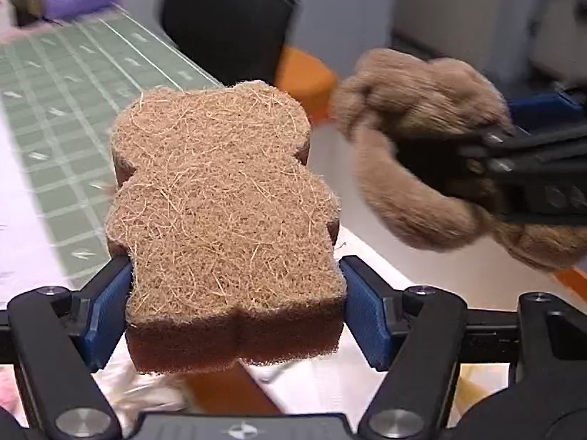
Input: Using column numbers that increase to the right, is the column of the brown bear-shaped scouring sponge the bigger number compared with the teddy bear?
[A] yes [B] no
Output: B
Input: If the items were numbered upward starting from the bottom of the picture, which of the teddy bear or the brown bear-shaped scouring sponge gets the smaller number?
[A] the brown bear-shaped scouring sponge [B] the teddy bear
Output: A
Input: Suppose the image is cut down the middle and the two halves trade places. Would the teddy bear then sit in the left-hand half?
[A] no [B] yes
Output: B
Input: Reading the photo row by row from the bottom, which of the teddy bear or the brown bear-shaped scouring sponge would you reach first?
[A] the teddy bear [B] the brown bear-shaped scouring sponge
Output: B
